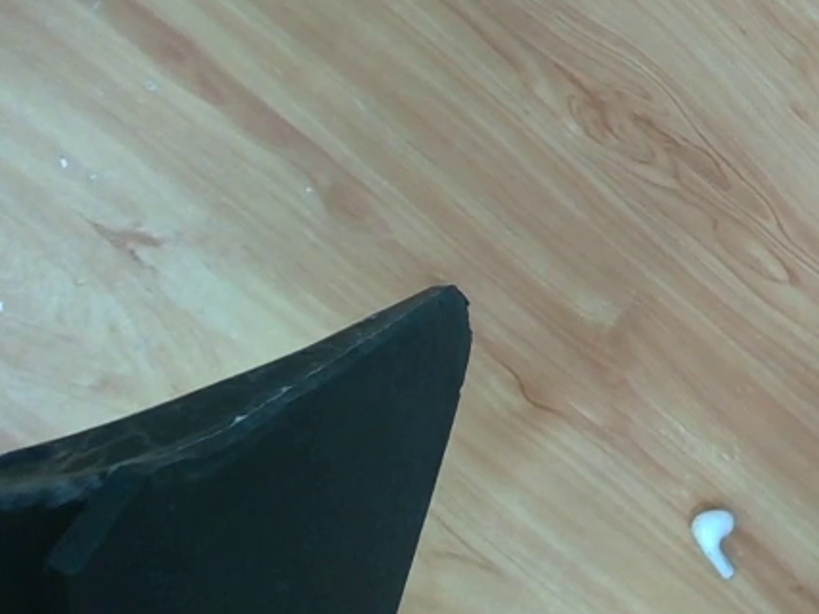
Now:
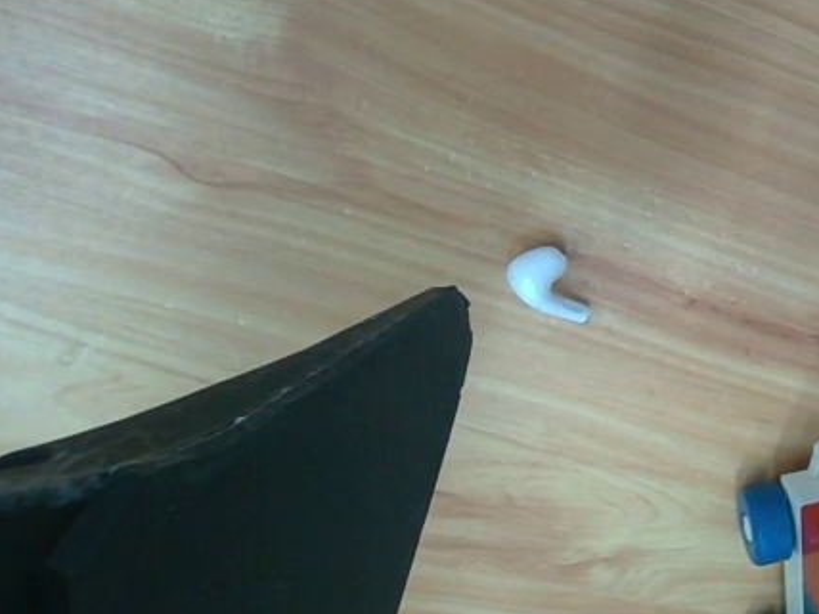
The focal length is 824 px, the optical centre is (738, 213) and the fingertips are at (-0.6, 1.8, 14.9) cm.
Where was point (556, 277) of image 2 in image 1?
[724, 536]
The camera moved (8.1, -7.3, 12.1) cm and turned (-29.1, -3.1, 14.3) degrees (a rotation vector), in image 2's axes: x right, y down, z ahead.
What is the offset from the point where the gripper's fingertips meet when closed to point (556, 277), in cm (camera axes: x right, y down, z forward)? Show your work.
Same point in image 1: (724, 536)
Lens distortion: small
Corrected for the turn = (724, 536) rotated by (29.1, 3.1, -14.3) degrees = (793, 94)
Parallax in x = 793 - 556 = 237 px
Pixels from centre = 793 - 738 = 55 px
Depth = (focal length * move right - pixels from centre * move ahead) / parallax = (824 * 8.1 - 55 * 12.1) / 237 = (6674.4 - 665.5) / 237 = 6008.9 / 237 = 25.4 cm
Right of the camera = (x - centre x) * depth / focal length = (556 - 738) * 25.4 / 824 = -5.6 cm
Down from the camera = (y - centre y) * depth / focal length = (277 - 213) * 25.4 / 824 = 2.0 cm
Offset = (right, down, depth) - fingertips = (-5.6, 2.0, 25.4) - (-0.6, 1.8, 14.9) = (-5.0, 0.2, 10.5) cm
Is that point where the fingertips would close? no
